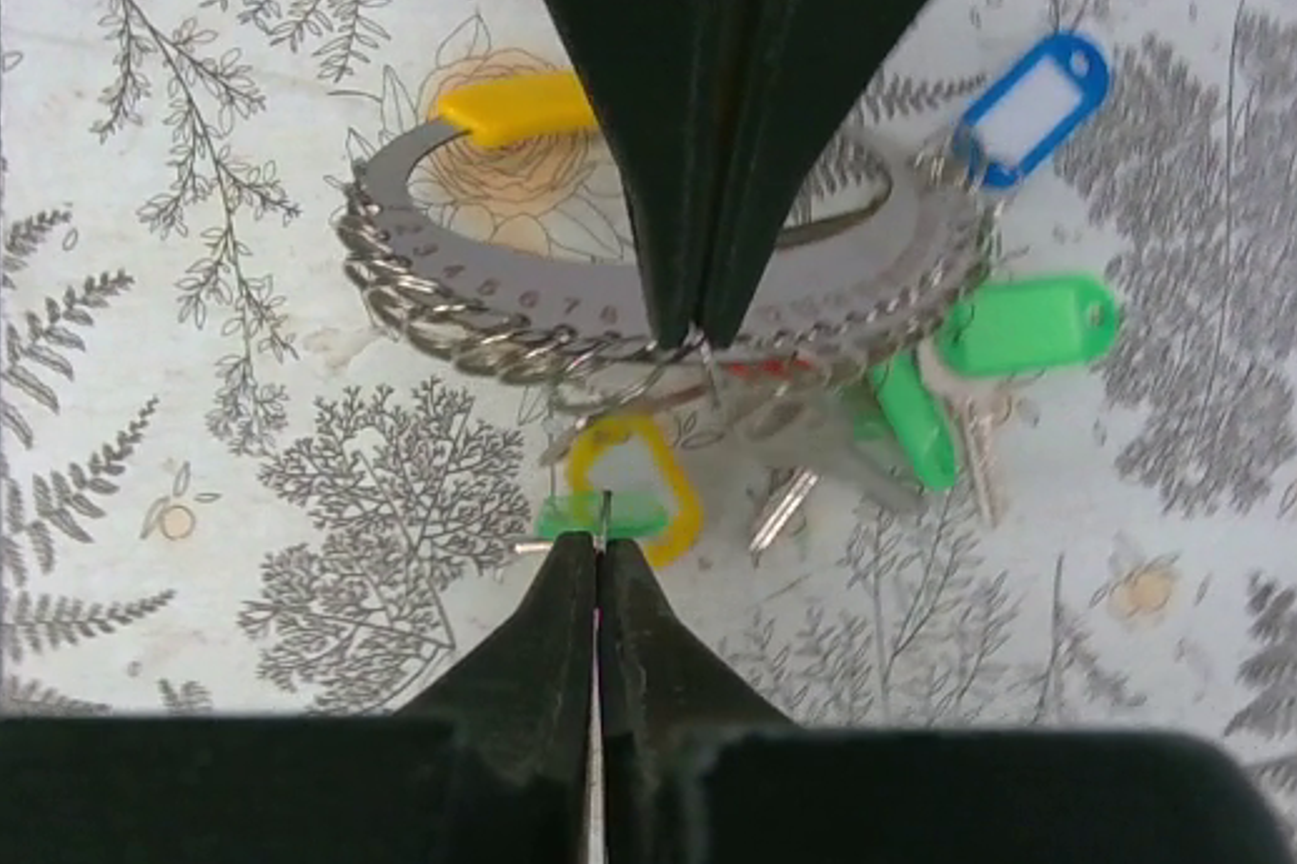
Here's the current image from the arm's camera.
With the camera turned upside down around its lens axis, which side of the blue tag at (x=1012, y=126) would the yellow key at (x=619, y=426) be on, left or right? right
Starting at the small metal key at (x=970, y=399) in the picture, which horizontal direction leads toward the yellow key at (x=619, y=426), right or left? left
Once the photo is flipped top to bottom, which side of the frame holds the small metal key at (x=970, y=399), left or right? right
